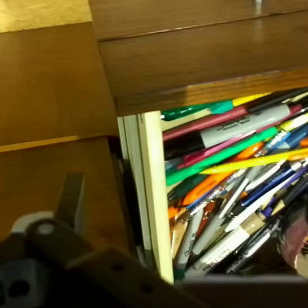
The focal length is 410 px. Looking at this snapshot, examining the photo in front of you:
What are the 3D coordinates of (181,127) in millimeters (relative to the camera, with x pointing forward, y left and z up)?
(410, -26, 26)

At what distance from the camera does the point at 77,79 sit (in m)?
0.892

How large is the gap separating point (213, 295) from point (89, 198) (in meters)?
0.473

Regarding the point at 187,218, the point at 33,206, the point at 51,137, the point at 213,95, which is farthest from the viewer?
the point at 51,137

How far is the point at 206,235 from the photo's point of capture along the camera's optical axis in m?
0.479

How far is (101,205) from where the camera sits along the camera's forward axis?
0.543 metres

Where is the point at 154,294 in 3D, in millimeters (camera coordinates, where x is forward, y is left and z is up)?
(85, 0, -28)

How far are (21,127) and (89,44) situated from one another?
17.51 inches

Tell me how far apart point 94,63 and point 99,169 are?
16.73 inches

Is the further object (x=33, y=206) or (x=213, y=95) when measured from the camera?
(x=33, y=206)

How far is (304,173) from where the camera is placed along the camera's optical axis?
0.459m

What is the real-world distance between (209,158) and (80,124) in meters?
0.348

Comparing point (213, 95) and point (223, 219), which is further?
point (223, 219)

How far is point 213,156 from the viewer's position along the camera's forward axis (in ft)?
1.410

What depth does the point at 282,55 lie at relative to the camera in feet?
1.001

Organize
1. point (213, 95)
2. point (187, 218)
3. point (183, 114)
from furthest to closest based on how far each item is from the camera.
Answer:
point (187, 218)
point (183, 114)
point (213, 95)

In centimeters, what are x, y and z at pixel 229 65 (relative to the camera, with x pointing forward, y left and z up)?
(29.9, -5.4, 6.3)

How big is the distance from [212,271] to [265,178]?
132 mm

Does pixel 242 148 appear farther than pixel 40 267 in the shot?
Yes

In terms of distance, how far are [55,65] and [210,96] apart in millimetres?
761

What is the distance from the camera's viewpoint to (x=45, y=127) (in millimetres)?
716

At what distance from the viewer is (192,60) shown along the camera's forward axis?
314mm

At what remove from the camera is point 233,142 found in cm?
42.4
